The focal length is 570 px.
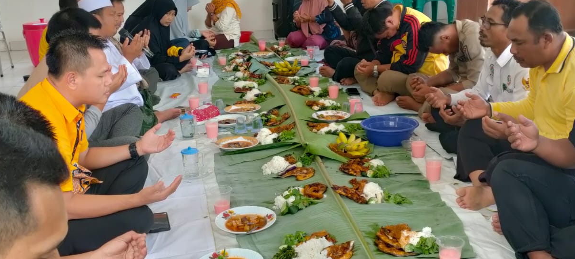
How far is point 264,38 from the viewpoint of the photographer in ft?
30.3

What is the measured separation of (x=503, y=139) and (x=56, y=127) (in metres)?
2.07

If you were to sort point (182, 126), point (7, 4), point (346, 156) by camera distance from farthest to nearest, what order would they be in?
point (7, 4) > point (182, 126) > point (346, 156)

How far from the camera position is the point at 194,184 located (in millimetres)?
3313

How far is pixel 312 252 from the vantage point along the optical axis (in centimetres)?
235

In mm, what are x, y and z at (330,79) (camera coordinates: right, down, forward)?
(429, -498, 5656)

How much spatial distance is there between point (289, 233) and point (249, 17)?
699 centimetres

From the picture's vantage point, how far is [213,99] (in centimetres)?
512

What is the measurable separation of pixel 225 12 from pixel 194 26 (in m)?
1.35

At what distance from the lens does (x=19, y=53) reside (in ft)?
28.1

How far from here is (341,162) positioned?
340 cm

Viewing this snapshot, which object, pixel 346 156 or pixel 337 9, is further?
pixel 337 9

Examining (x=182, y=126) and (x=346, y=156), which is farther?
(x=182, y=126)

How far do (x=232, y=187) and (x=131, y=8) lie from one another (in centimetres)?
635

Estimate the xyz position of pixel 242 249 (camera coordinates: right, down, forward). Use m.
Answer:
(-0.19, 0.51, 2.41)

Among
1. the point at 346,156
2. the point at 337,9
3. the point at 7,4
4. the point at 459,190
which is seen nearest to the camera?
the point at 459,190

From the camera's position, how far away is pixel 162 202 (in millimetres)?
3101

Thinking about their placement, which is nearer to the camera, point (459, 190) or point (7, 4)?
point (459, 190)

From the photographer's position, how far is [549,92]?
2.63 metres

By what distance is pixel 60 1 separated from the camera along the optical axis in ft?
17.2

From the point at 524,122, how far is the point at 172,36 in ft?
18.9

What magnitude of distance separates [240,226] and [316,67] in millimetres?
3705

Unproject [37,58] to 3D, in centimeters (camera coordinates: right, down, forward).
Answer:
(-277, -79, 646)
